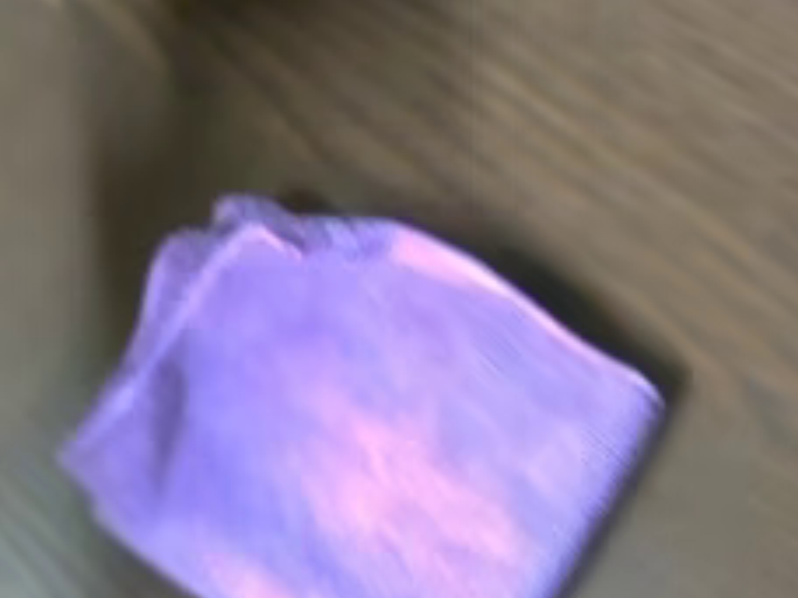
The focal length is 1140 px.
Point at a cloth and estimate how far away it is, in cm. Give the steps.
Location: (355, 449)
Edges: (143, 314), (568, 572)
Span in the image = √((568 - 143)² + (572 - 314)²) = 497 px
Actual span ≈ 15.2 cm
Distance = focal length × actual span / span in the image = 1140 × 15.2 / 497 = 34.9 cm
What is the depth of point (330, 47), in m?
0.422
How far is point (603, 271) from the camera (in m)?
0.380
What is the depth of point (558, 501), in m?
0.333
